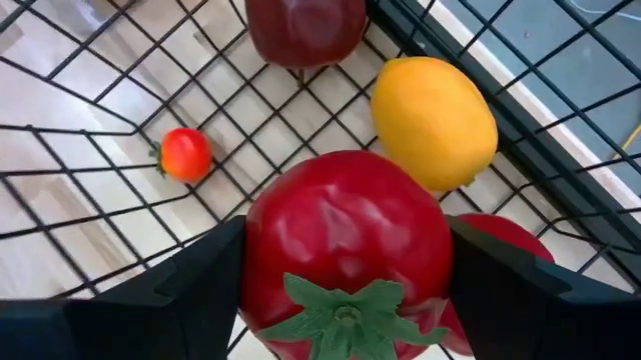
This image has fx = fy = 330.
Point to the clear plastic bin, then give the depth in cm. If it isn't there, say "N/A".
N/A
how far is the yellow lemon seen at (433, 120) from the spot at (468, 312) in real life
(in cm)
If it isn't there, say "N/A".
9.5cm.
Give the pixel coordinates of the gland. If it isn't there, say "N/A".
N/A
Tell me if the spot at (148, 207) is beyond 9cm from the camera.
Yes.
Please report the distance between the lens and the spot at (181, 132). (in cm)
18.8cm.
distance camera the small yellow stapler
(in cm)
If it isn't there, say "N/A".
N/A
